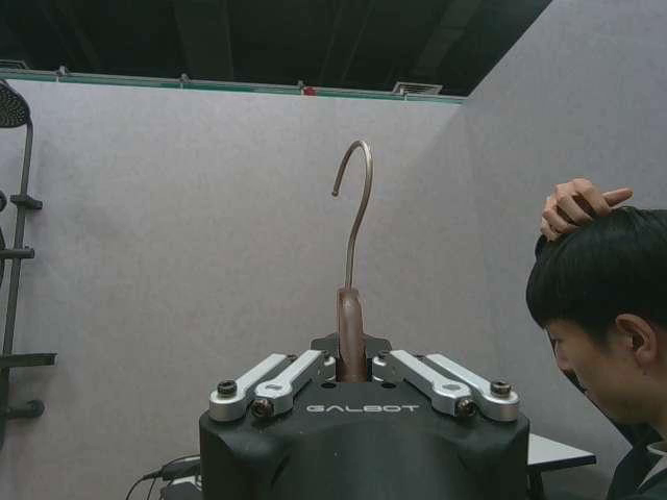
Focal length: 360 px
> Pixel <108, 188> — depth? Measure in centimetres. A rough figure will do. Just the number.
124
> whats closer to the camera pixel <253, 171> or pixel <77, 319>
pixel <77, 319>
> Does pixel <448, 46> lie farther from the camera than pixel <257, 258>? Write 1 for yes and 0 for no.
1
